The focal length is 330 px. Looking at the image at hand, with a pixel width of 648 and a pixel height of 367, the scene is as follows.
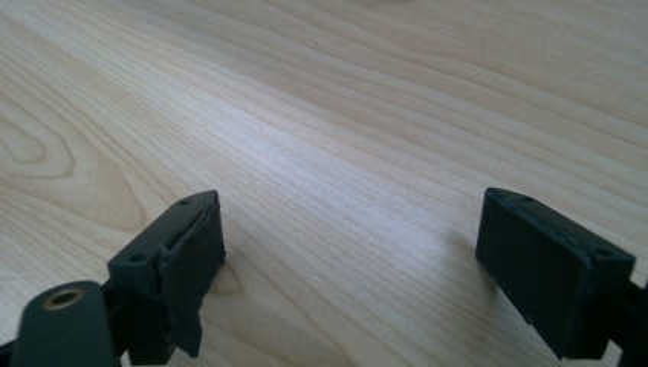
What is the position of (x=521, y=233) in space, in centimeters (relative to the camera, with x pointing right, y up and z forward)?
(4.5, -1.1, 7.4)

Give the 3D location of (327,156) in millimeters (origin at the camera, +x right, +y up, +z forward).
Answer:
(2, 10, 121)

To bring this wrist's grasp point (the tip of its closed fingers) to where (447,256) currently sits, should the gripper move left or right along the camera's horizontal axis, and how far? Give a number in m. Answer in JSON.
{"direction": "right", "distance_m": 0.030}

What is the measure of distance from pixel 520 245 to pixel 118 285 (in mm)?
83

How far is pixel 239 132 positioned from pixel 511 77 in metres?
0.116

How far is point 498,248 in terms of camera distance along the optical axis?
0.267 ft

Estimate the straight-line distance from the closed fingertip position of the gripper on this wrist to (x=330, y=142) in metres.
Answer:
0.027

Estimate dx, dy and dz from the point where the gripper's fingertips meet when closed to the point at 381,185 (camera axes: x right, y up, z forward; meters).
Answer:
(0.011, 0.008, 0.003)

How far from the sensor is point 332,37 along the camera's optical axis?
15.2cm

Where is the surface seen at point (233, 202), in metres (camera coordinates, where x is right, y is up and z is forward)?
(-0.030, -0.006, 0.112)

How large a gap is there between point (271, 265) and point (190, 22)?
125 millimetres

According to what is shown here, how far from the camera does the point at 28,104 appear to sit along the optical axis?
0.132 m

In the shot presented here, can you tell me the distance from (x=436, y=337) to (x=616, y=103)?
122 millimetres

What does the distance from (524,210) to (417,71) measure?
3.39 inches

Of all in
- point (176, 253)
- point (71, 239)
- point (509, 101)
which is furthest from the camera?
point (509, 101)

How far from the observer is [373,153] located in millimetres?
122

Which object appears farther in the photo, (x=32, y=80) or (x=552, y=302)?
(x=32, y=80)

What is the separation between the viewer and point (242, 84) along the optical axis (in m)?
0.138

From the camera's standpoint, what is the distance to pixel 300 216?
11.0 cm

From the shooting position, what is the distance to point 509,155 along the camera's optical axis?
0.122m

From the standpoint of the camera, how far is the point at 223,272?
0.332ft

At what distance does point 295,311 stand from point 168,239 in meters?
0.046

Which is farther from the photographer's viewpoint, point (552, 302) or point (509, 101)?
point (509, 101)

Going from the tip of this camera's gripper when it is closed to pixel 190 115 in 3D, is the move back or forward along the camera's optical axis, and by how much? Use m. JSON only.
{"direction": "forward", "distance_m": 0.018}

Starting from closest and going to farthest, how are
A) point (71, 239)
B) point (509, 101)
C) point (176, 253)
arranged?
point (176, 253) < point (71, 239) < point (509, 101)

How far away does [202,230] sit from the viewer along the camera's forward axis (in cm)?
7.7

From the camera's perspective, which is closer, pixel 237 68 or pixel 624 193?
pixel 624 193
